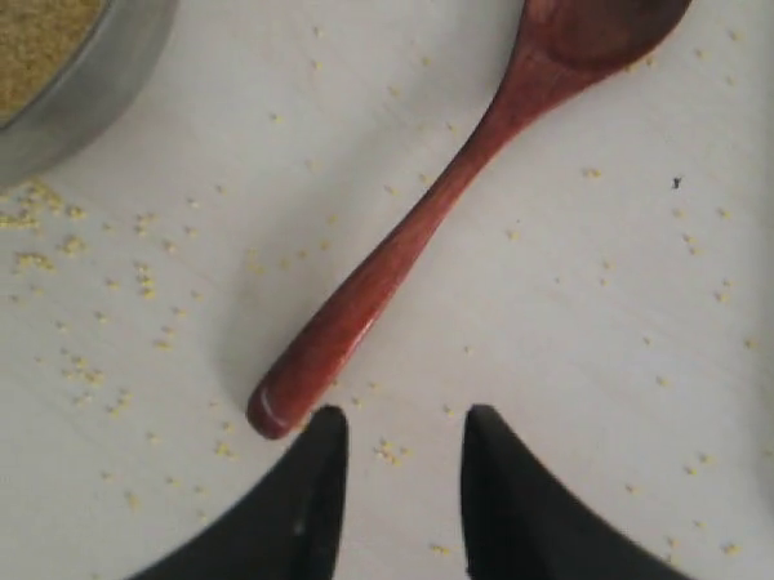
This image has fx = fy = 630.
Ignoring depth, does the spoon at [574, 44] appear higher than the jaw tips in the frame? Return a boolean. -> true
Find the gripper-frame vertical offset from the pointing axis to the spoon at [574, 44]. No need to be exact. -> 7 cm up
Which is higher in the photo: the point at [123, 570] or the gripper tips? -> the gripper tips
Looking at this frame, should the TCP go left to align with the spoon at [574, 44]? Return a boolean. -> false
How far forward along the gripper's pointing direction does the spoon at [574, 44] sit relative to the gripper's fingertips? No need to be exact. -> 9 cm
